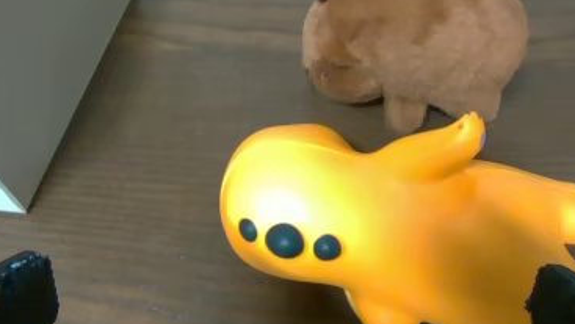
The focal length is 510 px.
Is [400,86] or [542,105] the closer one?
[400,86]

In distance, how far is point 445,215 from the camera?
173 mm

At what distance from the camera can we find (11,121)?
0.770 feet

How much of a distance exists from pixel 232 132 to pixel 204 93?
0.035 metres

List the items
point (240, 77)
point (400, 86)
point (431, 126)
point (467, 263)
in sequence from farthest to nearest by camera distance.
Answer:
1. point (240, 77)
2. point (431, 126)
3. point (400, 86)
4. point (467, 263)

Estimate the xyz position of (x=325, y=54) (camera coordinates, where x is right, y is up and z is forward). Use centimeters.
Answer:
(1.9, 5.4, 25.1)

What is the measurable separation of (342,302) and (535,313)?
5.07 inches

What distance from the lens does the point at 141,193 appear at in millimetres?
257

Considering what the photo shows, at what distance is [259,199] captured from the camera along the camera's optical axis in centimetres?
18.5

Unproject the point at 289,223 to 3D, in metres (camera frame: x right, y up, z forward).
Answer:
(0.001, -0.021, 0.180)

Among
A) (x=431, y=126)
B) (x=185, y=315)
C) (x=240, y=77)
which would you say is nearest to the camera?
(x=185, y=315)

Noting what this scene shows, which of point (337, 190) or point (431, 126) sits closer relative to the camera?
point (337, 190)

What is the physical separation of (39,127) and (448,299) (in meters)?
0.207

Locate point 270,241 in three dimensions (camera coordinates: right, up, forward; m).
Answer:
(-0.006, -0.028, 0.182)

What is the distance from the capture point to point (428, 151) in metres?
0.176

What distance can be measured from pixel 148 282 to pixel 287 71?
5.64 inches

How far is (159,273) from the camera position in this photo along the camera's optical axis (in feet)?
0.764

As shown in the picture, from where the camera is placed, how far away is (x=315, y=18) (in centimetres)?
25.4

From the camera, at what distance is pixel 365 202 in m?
0.178

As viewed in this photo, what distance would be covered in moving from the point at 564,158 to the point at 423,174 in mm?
125

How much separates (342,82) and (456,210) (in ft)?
0.352

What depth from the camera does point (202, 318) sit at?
0.724 ft

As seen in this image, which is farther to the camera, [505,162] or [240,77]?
[240,77]
